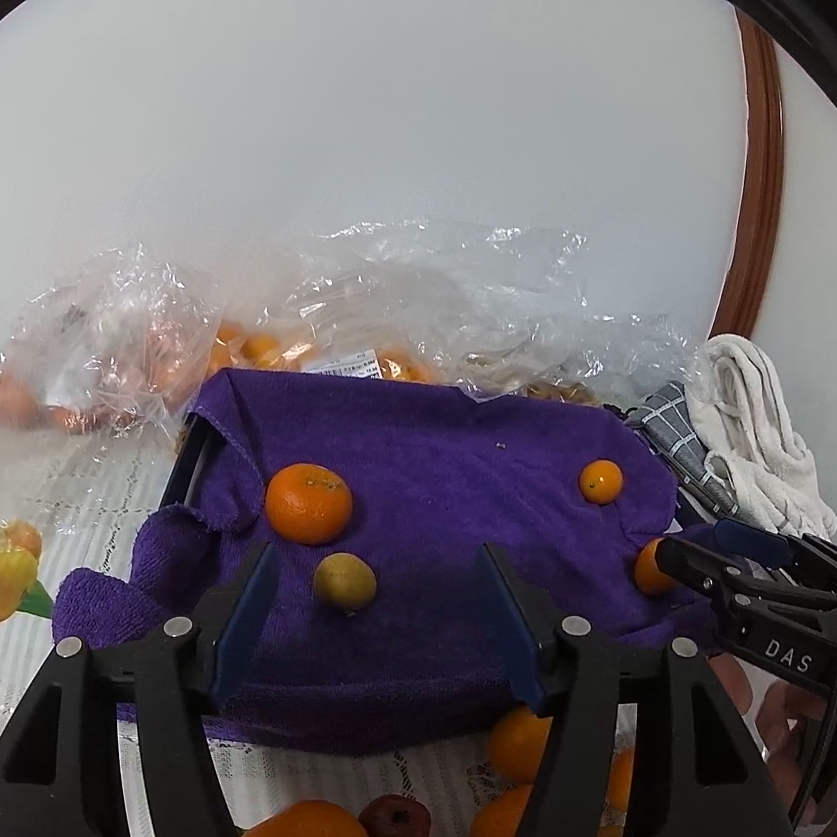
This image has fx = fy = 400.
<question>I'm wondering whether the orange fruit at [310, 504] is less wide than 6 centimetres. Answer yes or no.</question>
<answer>Yes</answer>
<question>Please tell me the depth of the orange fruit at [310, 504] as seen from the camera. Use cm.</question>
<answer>17.3 centimetres</answer>
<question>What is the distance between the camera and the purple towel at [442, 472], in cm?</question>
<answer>25.2 centimetres</answer>
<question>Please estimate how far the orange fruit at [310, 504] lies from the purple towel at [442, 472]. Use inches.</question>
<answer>4.2 inches</answer>
